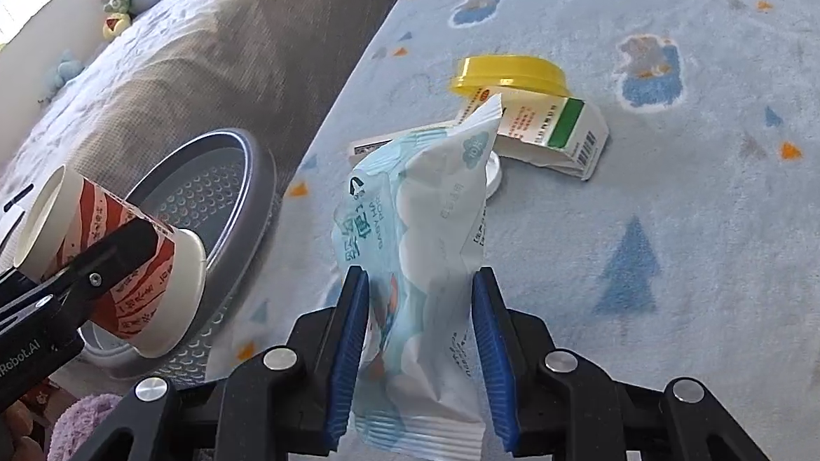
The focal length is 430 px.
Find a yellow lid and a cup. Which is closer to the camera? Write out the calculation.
Yellow lid: at (508, 74), depth ≈ 23.0 cm
Cup: at (143, 301), depth ≈ 15.0 cm
Compare the depths: 15.0 < 23.0
Closer to the camera: cup
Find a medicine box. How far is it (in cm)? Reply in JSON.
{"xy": [550, 127], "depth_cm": 23.3}
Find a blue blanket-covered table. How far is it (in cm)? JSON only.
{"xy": [736, 95], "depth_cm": 22.3}
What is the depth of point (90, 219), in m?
0.134
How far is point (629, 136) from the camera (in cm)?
24.0
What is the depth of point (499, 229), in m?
0.236
